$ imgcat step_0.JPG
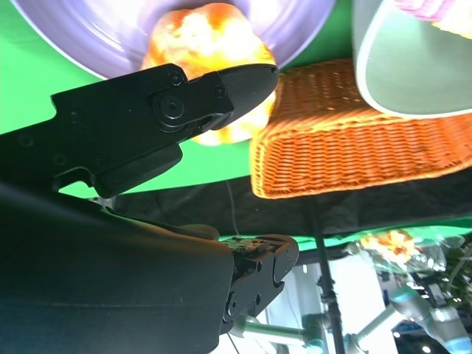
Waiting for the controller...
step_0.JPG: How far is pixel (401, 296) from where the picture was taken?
132.0 centimetres
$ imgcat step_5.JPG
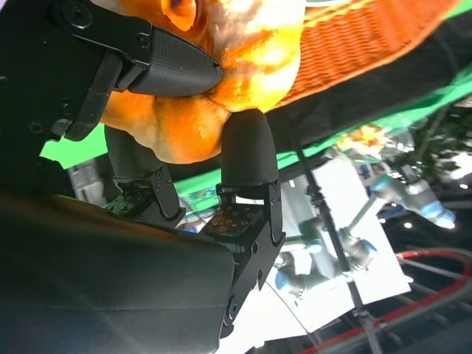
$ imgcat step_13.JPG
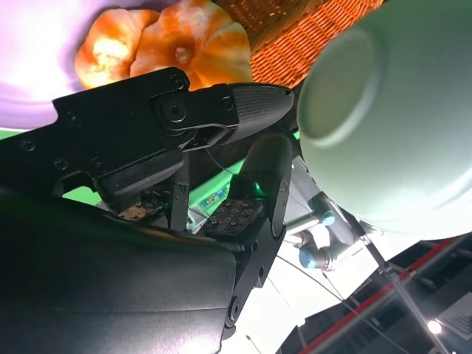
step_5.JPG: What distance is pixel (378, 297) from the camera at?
183.0 centimetres
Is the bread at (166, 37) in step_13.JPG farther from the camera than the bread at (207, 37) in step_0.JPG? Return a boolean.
True
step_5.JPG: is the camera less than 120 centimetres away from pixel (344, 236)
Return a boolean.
False
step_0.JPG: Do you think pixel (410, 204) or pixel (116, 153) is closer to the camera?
Pixel (116, 153)
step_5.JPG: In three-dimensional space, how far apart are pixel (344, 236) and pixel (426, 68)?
108.4 centimetres
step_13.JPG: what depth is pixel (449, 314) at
290.8 centimetres
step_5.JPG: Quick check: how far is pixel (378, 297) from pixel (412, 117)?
137.1 centimetres
